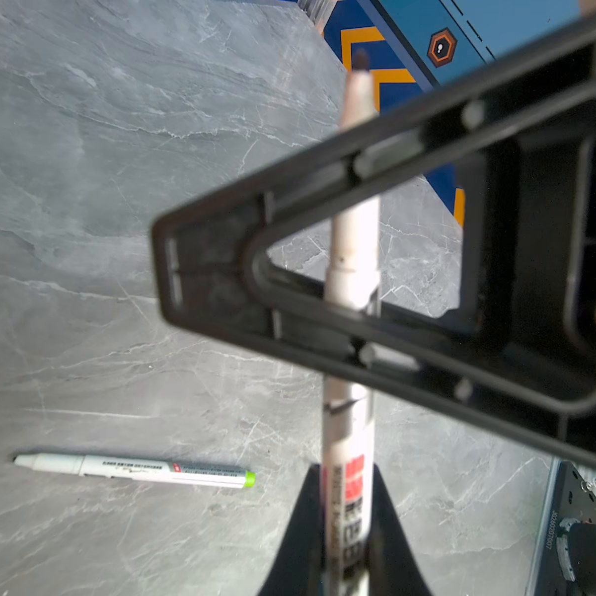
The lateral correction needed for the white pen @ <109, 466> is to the left.
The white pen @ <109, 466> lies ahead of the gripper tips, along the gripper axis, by 0.07m.
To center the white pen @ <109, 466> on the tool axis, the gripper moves 0.13m to the left and 0.08m down.
